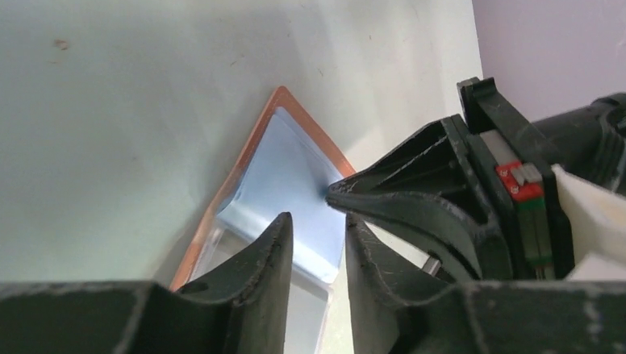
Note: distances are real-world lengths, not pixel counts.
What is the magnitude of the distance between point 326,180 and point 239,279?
0.500ft

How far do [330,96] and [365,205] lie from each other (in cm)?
9.1

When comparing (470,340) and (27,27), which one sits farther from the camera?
(27,27)

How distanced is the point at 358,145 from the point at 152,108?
0.500 feet

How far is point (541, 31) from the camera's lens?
0.507 metres

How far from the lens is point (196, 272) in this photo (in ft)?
0.505

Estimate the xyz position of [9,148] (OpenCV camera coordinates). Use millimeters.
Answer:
(-98, -9, 113)

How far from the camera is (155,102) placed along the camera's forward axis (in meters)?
0.148

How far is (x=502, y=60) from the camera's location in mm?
555

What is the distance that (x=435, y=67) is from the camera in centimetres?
37.2

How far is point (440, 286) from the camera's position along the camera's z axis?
0.238ft

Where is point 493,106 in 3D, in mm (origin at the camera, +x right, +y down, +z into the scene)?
(79, -31, 149)

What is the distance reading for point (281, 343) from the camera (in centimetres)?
10.9

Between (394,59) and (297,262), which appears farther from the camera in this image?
(394,59)

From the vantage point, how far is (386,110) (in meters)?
0.292

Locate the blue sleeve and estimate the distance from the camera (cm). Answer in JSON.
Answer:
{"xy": [289, 166], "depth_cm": 20.0}

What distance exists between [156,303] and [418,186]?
0.495 feet

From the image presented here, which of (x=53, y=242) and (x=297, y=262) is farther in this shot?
(x=297, y=262)
